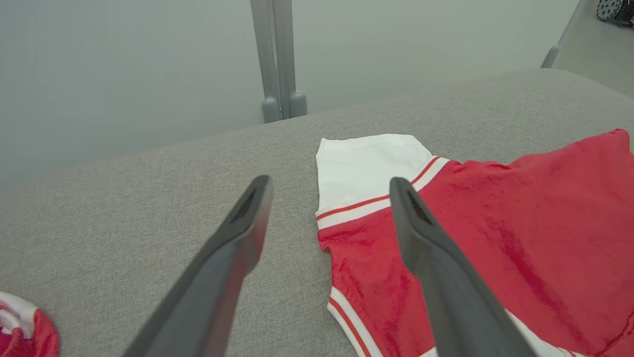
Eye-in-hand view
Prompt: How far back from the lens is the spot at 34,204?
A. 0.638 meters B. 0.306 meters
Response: B.

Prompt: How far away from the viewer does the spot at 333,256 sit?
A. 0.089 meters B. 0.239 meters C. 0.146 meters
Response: B.

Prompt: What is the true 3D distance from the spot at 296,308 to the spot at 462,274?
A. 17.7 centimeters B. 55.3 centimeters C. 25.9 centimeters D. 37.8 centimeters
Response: A.

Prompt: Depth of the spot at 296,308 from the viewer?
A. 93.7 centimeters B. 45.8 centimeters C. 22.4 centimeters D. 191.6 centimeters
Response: C.

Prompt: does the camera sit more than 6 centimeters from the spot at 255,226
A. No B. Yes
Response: B.

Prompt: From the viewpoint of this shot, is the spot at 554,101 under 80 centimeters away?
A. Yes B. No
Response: A.

